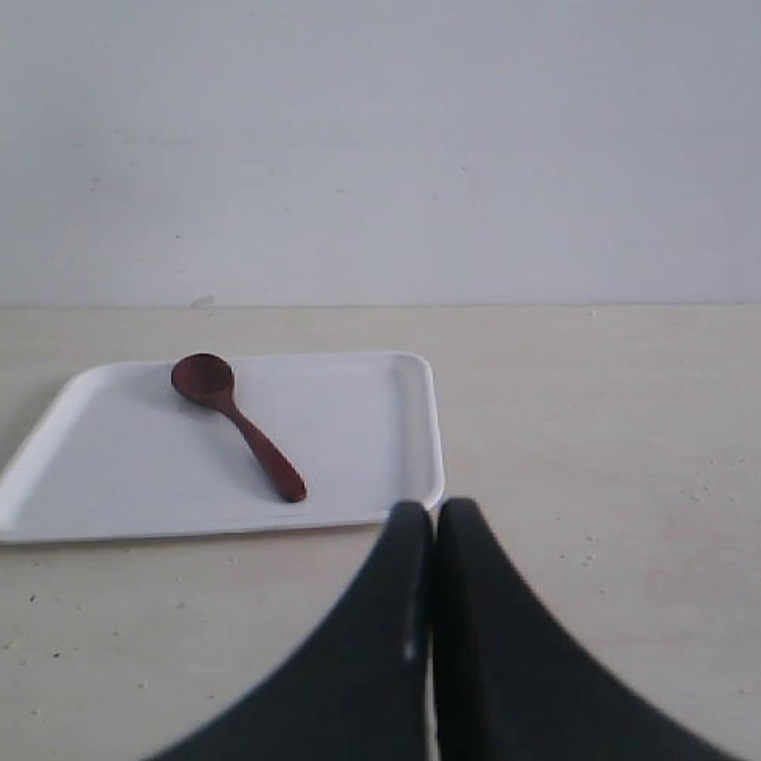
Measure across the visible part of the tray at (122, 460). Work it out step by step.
Real size ≈ 25.9 cm
Edge pixels: (14, 456), (437, 434)
Apparent size = √((437 - 14)² + (456 - 434)²) = 424 px
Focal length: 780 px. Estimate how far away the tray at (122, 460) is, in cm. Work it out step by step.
Depth = focal length × real size / apparent size = 780 × 25.9 / 424 = 47.6 cm
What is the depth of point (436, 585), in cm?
9.5
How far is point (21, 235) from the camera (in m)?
0.672
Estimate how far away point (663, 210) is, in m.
0.656
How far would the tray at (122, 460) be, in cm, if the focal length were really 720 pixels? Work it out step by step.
Depth = focal length × real size / apparent size = 720 × 25.9 / 424 = 44.0 cm
